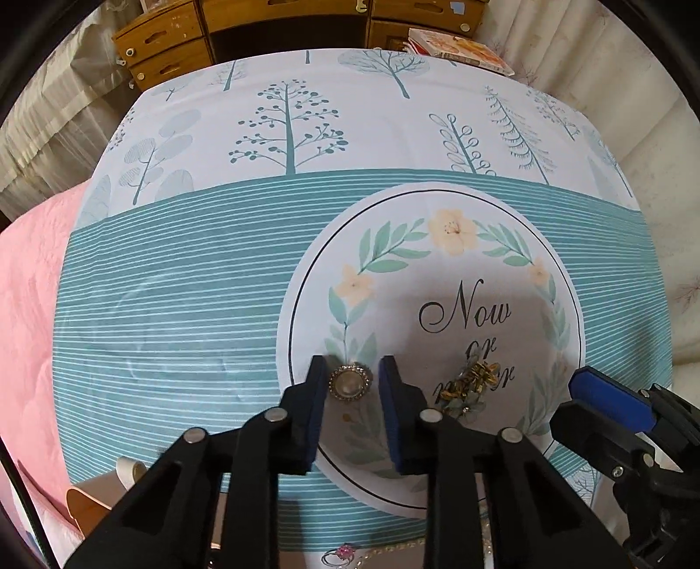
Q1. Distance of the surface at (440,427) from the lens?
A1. 2.8 inches.

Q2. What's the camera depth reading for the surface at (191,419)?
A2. 4.7 inches.

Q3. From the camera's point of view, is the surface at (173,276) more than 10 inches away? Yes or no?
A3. No.

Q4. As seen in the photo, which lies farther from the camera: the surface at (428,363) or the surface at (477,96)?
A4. The surface at (477,96).

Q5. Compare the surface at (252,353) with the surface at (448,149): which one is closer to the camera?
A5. The surface at (252,353).

